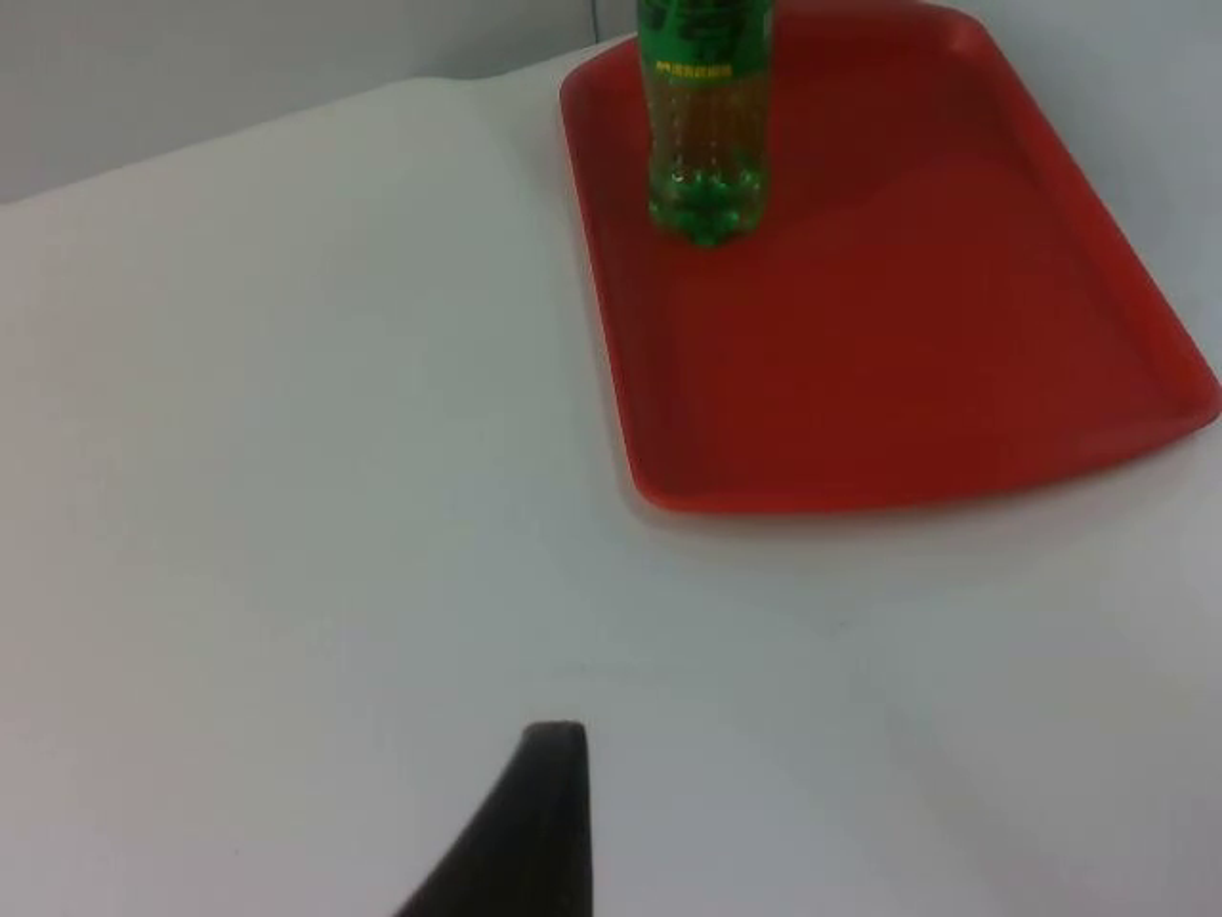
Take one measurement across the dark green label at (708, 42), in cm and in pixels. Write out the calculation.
Real span ~ 5.8 cm
Edges: (640, 42), (770, 42)
Span in pixels = 770 - 640 = 130 px
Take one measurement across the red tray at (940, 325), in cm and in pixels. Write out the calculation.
Real span ~ 25.8 cm
Edges: (600, 303), (1103, 207)
Span in pixels = sqrt((1103 - 600)**2 + (303 - 207)**2) = 512 px
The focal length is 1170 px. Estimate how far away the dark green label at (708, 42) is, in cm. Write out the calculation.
Depth = focal length * real span / span in pixels = 1170 * 5.8 / 130 = 52.2 cm
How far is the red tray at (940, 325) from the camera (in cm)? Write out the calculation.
Depth = focal length * real span / span in pixels = 1170 * 25.8 / 512 = 59.0 cm
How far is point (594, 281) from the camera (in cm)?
57.5
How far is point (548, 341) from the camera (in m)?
0.577
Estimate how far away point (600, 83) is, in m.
0.698
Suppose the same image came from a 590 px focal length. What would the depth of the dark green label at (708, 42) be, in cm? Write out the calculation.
Depth = focal length * real span / span in pixels = 590 * 5.8 / 130 = 26.3 cm
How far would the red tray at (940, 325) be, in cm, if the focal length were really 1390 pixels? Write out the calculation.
Depth = focal length * real span / span in pixels = 1390 * 25.8 / 512 = 70.0 cm
